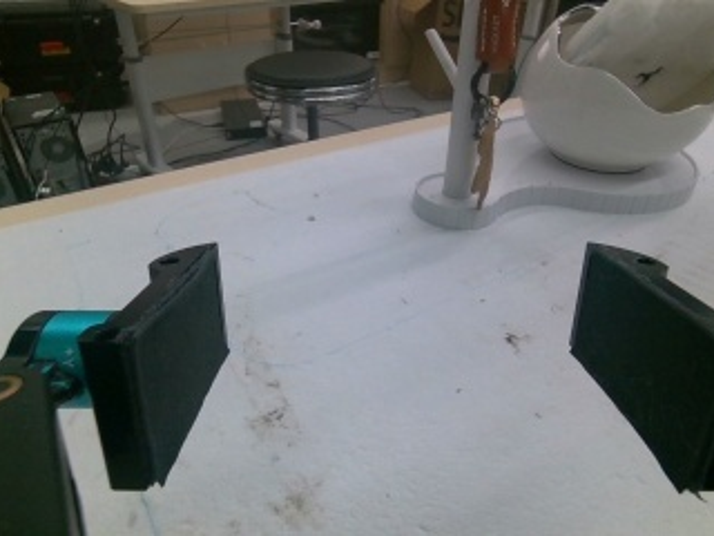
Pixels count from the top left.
Can you tell me which is farther away, the surface at (x=534, y=50) or the post at (x=465, y=110)? Reply in plain English.
Seen from the camera, of the surface at (x=534, y=50) and the post at (x=465, y=110) the further one is the surface at (x=534, y=50).
please estimate depth for the surface at (x=371, y=204)
Reply in plain English.
In this image, the depth of the surface at (x=371, y=204) is roughly 34.6 centimetres.
Quick one: depth of the surface at (x=199, y=30)? Reply in plain English.
In camera coordinates, the surface at (x=199, y=30) has a depth of 163.5 centimetres.
Tell me the distance between the surface at (x=371, y=204) and the post at (x=465, y=110). Reply in plain English.
Measured point to point, the surface at (x=371, y=204) and the post at (x=465, y=110) are 9.0 centimetres apart.
Does the surface at (x=143, y=97) appear deeper in the image than the surface at (x=587, y=443)? (yes/no)
Yes.
Please determine whether the surface at (x=429, y=275) is closer to the camera than the surface at (x=85, y=34). (yes/no)
Yes.
